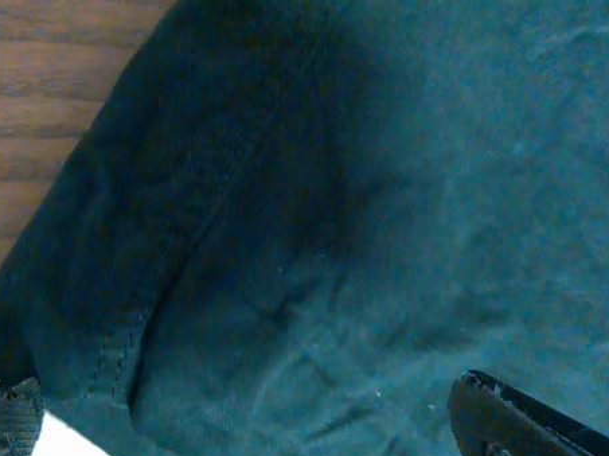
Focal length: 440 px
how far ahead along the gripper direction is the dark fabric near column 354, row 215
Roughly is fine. 5 centimetres
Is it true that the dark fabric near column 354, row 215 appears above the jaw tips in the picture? yes
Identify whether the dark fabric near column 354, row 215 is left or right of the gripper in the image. right
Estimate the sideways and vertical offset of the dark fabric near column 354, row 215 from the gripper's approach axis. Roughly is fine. 3 centimetres right and 2 centimetres up
